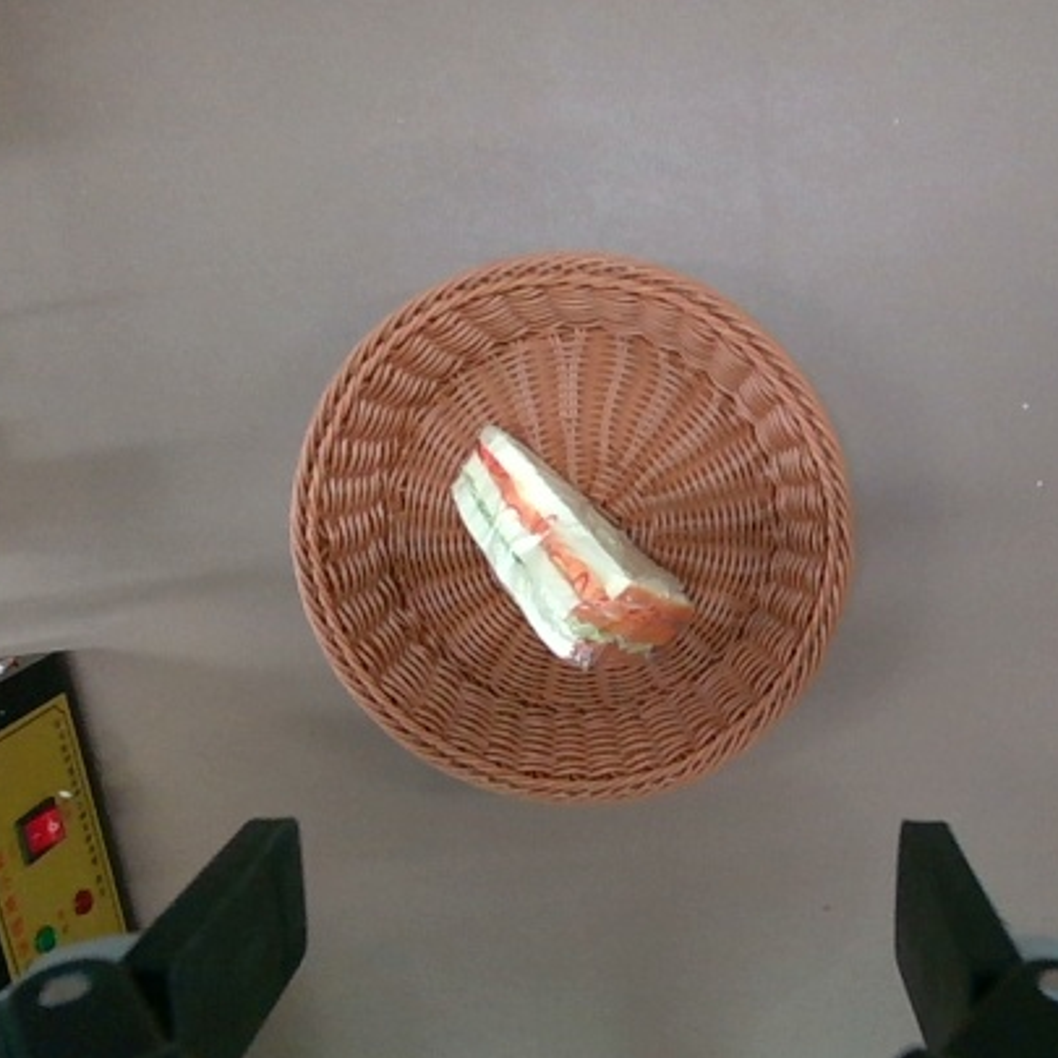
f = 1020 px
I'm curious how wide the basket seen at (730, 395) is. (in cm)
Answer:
29
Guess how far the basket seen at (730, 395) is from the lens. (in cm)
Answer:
55
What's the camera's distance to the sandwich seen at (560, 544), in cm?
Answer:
48
